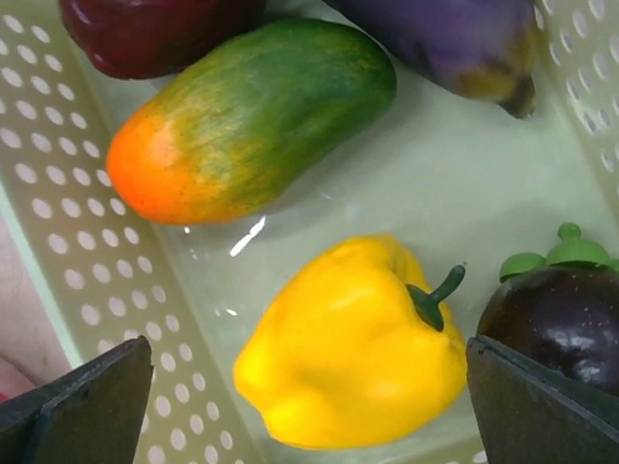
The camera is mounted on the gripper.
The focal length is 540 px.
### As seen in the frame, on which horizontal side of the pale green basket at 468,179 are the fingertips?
left

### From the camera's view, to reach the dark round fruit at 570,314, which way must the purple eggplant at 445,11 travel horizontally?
right

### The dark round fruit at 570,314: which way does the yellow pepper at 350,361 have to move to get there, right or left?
right

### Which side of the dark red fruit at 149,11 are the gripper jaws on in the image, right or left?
right

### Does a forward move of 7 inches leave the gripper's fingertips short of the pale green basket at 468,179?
no

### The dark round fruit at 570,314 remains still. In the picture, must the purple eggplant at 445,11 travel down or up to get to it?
down

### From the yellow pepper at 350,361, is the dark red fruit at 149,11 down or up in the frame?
up

